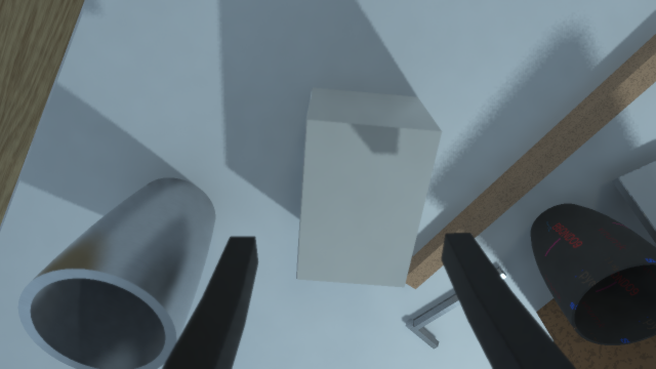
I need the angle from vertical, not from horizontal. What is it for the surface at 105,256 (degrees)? 1
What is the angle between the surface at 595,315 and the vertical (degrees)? 2
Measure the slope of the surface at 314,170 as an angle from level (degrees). 0
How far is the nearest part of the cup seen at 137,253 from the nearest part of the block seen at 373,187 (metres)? 0.05
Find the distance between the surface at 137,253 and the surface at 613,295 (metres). 0.24
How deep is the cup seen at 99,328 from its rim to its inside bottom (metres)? 0.08
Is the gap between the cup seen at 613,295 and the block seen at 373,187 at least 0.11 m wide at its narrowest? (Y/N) N
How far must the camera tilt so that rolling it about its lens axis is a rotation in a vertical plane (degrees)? 62
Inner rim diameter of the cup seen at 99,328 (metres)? 0.05
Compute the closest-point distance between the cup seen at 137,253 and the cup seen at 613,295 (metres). 0.18
